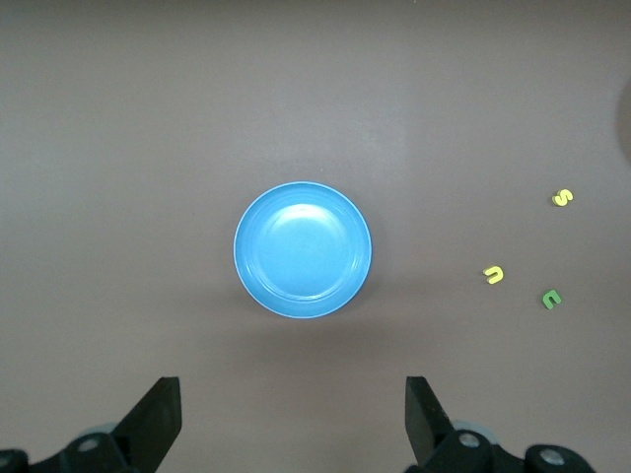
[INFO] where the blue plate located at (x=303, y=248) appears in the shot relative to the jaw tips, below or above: Above.
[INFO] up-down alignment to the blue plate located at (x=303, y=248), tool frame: Up by 0.6 in.
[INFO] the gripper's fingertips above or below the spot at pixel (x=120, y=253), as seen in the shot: Below.
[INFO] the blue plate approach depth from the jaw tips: 16.0 in.
